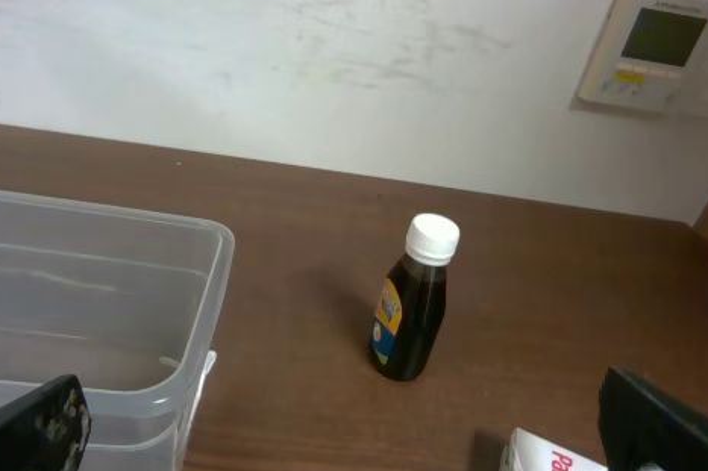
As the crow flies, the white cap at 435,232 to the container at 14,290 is 25.7 cm.
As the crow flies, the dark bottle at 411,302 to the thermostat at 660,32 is 51.3 cm.
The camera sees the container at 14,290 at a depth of 29.6 cm.
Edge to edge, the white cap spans 2.9 cm.
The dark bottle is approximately 4.0 cm in width.
